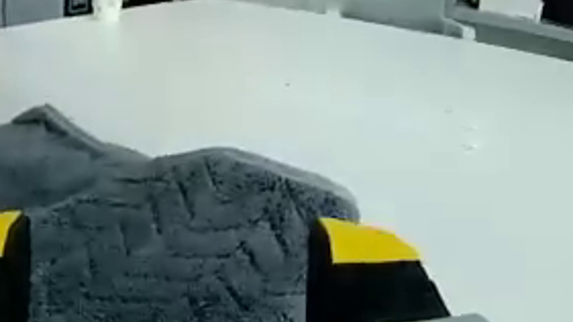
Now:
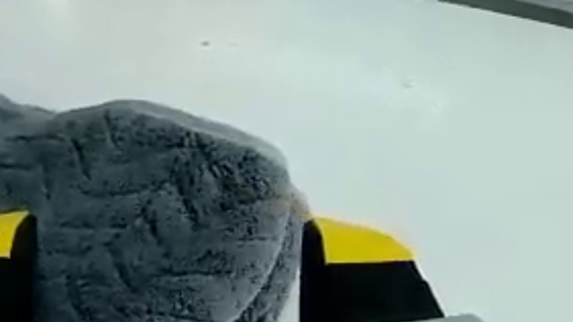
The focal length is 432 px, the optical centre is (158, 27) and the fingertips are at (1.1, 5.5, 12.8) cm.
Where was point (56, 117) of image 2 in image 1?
[155, 160]
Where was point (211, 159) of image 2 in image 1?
[297, 201]
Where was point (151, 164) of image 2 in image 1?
[249, 204]
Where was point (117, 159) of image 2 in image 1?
[218, 200]
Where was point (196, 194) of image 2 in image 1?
[286, 230]
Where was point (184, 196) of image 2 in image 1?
[276, 231]
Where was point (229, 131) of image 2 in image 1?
[310, 176]
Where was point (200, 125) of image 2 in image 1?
[286, 171]
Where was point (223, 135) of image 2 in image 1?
[306, 180]
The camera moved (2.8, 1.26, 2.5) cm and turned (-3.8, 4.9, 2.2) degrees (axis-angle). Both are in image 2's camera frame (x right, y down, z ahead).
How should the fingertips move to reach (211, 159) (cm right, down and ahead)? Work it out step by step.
In image 1: (297, 201)
Lens distortion: too large to triangulate
Depth by eye ≈ 15.0 cm
Right of the camera ≈ 1.9 cm
Down from the camera ≈ 4.8 cm
From the fingertips = (right, down, depth) − fingertips = (1.9, 4.8, 15.0) − (1.1, 5.5, 12.8) = (0.8, -0.7, 2.2) cm
Is that point where the fingertips would close? no
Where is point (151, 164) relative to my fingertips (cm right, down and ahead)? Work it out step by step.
In image 1: (249, 204)
Lens distortion: too large to triangulate
Depth by eye ≈ 15.1 cm
Right of the camera ≈ -0.3 cm
Down from the camera ≈ 5.0 cm
From the fingertips = (right, down, depth) − fingertips = (-0.3, 5.0, 15.1) − (1.1, 5.5, 12.8) = (-1.4, -0.5, 2.3) cm
Is that point where the fingertips would close? no
